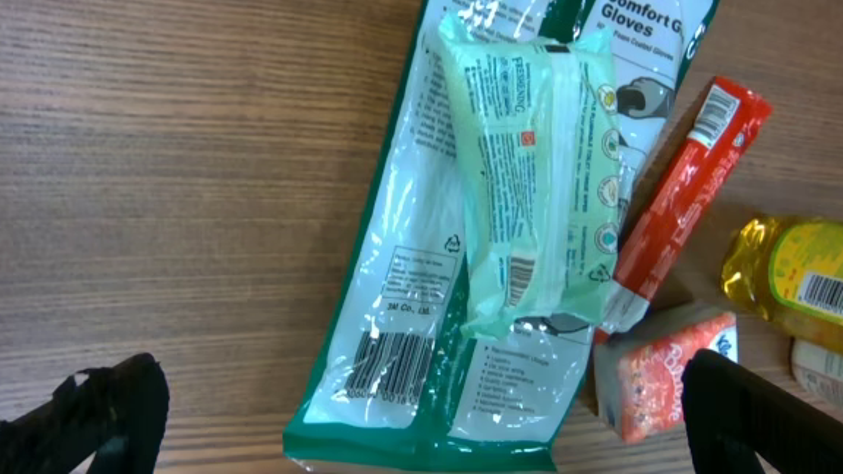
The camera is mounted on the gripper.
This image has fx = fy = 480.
Tool tip up/down in camera frame to the pale green wipes packet near (530, 91) - Up
lateral correction for the pale green wipes packet near (530, 91) - Right
the bottle near (812, 269) lateral offset from jaws - 185 millimeters to the right
